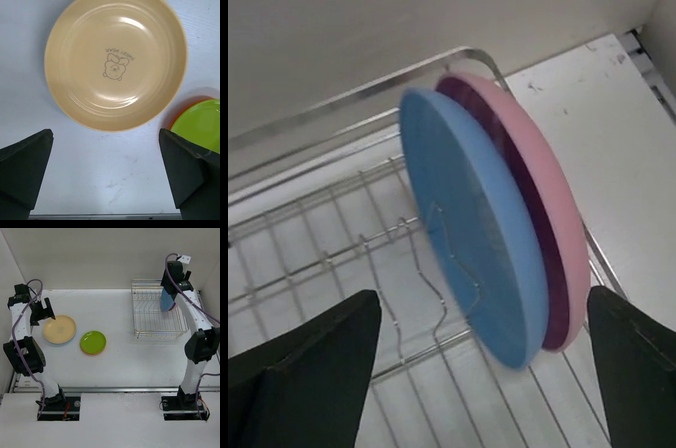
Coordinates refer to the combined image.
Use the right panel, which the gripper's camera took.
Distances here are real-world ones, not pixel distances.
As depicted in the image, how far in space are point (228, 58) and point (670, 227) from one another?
1.242ft

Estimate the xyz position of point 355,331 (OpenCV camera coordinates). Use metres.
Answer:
(-0.025, 0.028, 0.126)

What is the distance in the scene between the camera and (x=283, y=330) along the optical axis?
404 millimetres

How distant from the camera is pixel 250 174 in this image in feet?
1.414

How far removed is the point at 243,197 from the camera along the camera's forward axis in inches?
17.22

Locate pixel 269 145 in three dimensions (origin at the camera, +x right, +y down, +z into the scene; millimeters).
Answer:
(-152, -66, 410)

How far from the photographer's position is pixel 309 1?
30.6 cm

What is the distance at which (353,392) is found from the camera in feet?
0.404

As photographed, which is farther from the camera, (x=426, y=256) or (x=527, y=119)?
(x=426, y=256)

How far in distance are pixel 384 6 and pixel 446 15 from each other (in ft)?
0.176

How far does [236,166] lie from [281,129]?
5.4 cm

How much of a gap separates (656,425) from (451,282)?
1.067 ft

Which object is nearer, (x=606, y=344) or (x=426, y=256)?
(x=606, y=344)

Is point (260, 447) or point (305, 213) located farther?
point (305, 213)

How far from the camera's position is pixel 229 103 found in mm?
355

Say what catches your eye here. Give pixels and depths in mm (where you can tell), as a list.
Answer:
- rack (296,258): 423 mm
- pink plate (545,204): 217 mm
- blue plate (469,227)

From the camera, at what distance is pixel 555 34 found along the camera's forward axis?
1.479 feet

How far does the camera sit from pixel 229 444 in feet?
0.230
